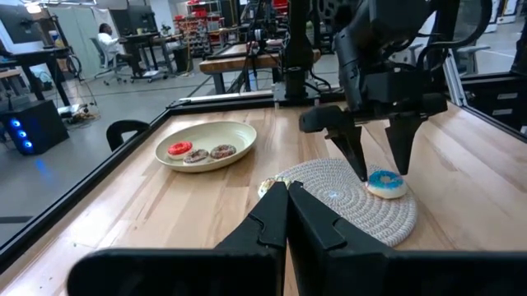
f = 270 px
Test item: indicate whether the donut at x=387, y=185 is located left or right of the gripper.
right

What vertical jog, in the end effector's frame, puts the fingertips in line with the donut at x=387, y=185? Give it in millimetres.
down by 107 mm

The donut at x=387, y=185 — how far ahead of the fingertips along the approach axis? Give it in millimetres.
216 mm

